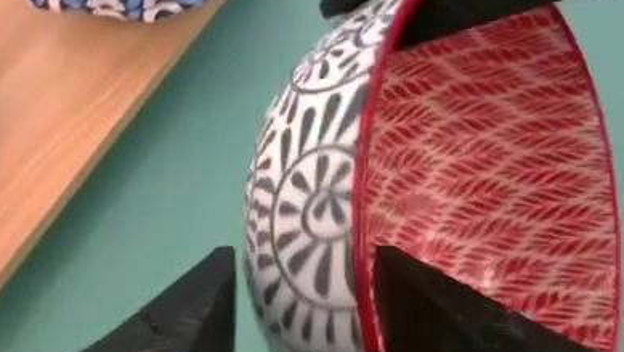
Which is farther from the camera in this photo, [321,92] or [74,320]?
[74,320]

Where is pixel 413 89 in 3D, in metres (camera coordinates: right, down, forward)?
(0.029, -0.026, 0.159)

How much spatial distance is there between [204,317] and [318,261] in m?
0.027

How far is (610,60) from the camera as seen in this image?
0.383 m

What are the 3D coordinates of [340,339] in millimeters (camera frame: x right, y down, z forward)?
(5, 28, 89)

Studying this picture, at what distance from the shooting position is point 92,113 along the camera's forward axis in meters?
0.293

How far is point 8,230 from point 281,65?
0.207 metres

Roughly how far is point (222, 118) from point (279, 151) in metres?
0.253

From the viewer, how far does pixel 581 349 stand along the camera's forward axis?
0.220ft

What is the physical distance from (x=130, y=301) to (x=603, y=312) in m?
0.237

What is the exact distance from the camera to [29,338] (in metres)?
0.281

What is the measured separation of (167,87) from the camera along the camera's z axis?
357 mm

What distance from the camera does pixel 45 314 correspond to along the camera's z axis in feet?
0.942

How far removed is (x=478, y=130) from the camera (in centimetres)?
16.8

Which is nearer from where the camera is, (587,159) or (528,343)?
(528,343)

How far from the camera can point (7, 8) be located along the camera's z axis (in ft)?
1.056

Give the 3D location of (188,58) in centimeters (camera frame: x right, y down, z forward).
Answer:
(-9.0, -8.4, 36.8)

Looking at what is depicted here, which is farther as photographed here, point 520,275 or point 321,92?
point 520,275

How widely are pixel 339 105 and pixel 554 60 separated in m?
0.096

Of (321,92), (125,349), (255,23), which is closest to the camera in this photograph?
(125,349)

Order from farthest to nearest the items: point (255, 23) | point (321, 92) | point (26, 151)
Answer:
point (255, 23)
point (26, 151)
point (321, 92)

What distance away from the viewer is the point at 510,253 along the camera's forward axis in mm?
168

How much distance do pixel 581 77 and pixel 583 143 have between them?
0.065 feet
